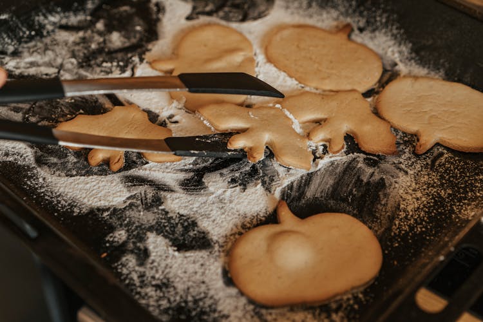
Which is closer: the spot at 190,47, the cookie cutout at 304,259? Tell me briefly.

Looks like the cookie cutout at 304,259.

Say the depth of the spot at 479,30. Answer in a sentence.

It's roughly 49.7 centimeters from the lens.

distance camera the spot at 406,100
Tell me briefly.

Somewhere near 48.1 centimeters.

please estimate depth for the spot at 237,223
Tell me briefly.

Roughly 41.0 centimeters from the viewpoint.

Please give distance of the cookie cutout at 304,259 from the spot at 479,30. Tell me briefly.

Approximately 22.4 centimeters.

